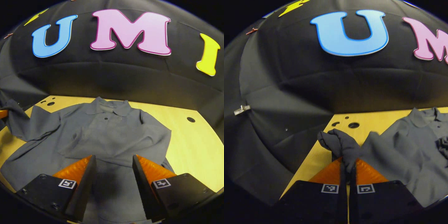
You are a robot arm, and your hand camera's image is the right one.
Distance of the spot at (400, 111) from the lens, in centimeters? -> 47.7 cm.
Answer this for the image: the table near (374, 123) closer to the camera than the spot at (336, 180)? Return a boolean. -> False
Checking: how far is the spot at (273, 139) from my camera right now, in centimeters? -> 48.1 cm.
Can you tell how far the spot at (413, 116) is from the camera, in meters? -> 0.382 m.
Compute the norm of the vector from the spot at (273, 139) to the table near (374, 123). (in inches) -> 22.3 in.
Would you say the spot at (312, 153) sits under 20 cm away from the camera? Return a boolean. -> False
